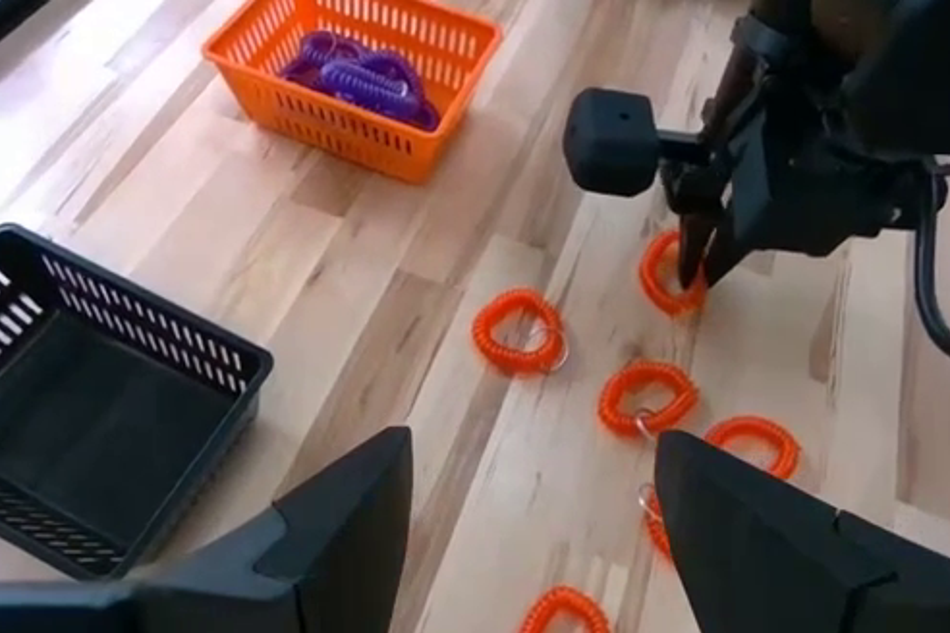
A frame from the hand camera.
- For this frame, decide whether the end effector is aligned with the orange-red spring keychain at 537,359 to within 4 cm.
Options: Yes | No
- No
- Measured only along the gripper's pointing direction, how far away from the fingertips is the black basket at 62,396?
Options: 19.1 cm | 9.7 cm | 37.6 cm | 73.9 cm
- 19.1 cm
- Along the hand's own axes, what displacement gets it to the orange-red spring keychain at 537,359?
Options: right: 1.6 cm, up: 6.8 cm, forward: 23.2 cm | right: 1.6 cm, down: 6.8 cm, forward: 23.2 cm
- right: 1.6 cm, down: 6.8 cm, forward: 23.2 cm
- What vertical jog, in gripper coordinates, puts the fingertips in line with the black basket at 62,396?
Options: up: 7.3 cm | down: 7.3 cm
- down: 7.3 cm
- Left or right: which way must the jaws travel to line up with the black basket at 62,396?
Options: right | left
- left
